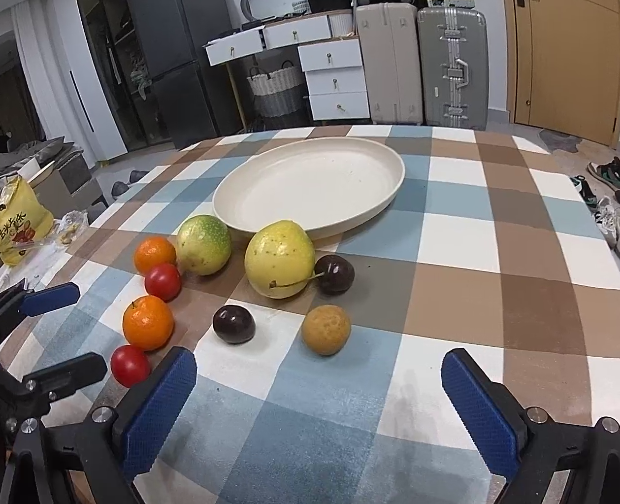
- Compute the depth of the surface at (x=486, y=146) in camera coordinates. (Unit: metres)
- Its depth is about 0.381 m.
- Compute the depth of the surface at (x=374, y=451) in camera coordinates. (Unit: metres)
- Its depth is about 0.136 m.
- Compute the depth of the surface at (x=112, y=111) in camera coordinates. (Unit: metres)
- Its depth is about 2.481 m.
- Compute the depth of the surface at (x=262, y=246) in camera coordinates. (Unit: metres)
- Its depth is about 0.209 m.
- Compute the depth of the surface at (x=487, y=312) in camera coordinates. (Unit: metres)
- Its depth is about 0.185 m.
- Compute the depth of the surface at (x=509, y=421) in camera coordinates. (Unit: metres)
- Its depth is about 0.057 m.
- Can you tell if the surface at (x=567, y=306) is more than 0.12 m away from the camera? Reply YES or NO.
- YES
